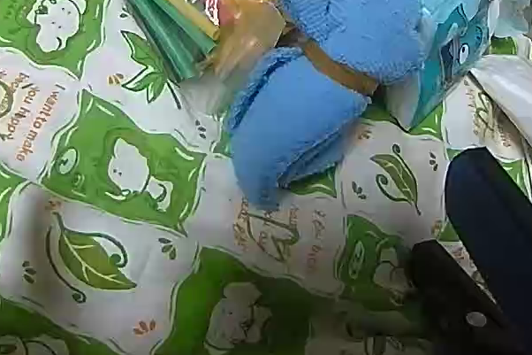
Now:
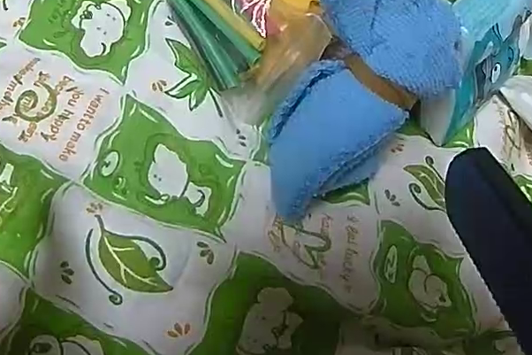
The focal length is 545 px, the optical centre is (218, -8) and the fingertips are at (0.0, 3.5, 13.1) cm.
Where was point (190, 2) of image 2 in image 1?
out of view
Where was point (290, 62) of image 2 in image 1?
[246, 50]
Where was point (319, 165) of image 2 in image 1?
[278, 155]
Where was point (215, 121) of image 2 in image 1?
[173, 113]
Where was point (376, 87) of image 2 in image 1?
[334, 73]
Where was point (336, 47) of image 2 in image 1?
[292, 33]
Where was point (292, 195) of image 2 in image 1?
[258, 185]
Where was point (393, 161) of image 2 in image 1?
[360, 149]
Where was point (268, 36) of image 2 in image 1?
[222, 25]
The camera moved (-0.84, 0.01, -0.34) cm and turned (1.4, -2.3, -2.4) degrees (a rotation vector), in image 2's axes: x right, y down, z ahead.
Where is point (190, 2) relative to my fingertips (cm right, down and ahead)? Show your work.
Match in image 1: out of view, so can't triangulate
Depth ≈ 19.2 cm
Right of the camera = (x - centre x) × depth / focal length = (190 - 218) × 19.2 / 545 = -1.0 cm
Down from the camera = (y - centre y) × depth / focal length = (2 - (-8)) × 19.2 / 545 = 0.4 cm
From the fingertips = (right, down, depth) - fingertips = (-1.0, 0.4, 19.2) - (0.0, 3.5, 13.1) = (-1.0, -3.1, 6.1) cm
Between the fingers? no
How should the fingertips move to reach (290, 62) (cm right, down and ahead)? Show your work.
Match in image 1: (246, 50)
Lens distortion: small
Without the rotation = (246, 50) rotated by (-1.4, 2.3, 2.4) degrees = (265, 65)
Disparity in x = 265 - 290 = -25 px
Pixels from centre = 265 - 218 = 47 px
Depth = (focal length × move right - pixels from centre × move ahead) / disparity = (545 × (-0.84) - 47 × (-0.34)) / (-25) = (-457.8 - (-15.98)) / (-25) = -441.82 / (-25) = 17.7 cm
Right of the camera = (x - centre x) × depth / focal length = (290 - 218) × 17.7 / 545 = 2.3 cm
Down from the camera = (y - centre y) × depth / focal length = (62 - (-8)) × 17.7 / 545 = 2.3 cm
From the fingertips = (right, down, depth) - fingertips = (2.3, 2.3, 17.7) - (0.0, 3.5, 13.1) = (2.3, -1.2, 4.6) cm
Between the fingers? no
